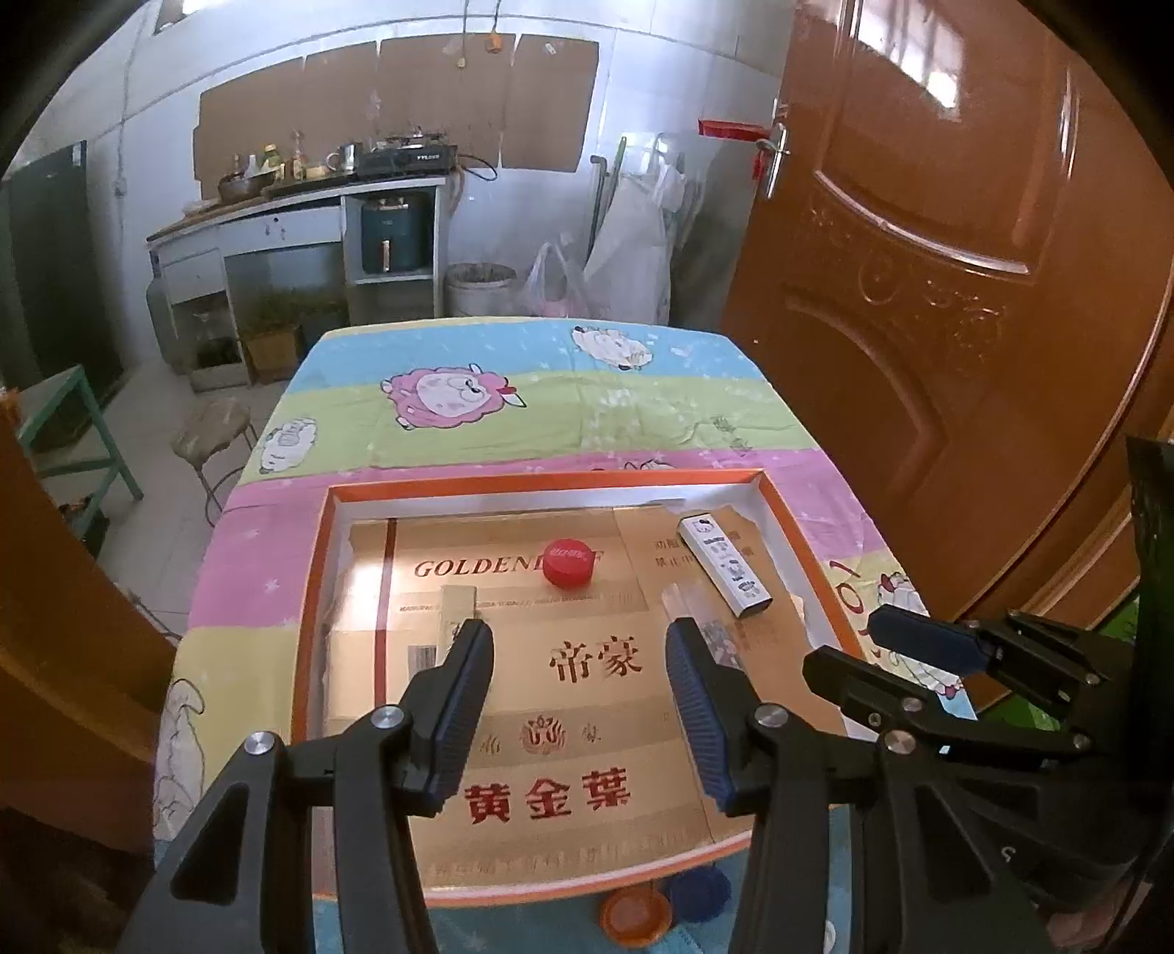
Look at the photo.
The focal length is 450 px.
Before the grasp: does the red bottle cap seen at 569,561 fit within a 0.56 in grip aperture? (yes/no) no
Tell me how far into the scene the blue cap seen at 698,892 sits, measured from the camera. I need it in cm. I'd estimate 14.6 cm.
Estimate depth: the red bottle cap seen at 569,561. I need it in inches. The red bottle cap seen at 569,561 sits about 10.2 in away.
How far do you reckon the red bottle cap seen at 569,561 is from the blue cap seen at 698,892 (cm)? About 19.3 cm.
